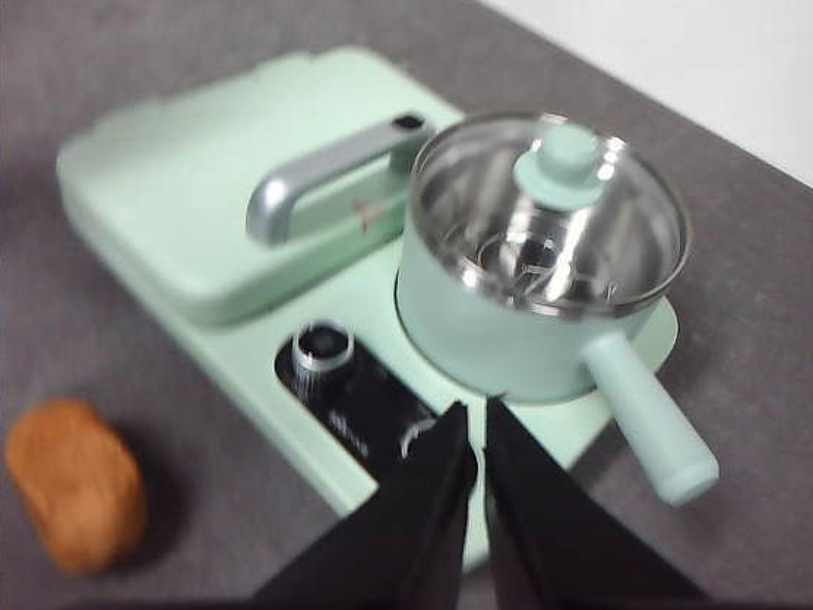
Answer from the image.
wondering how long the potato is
3.5 inches
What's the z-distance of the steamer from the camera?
13.1 inches
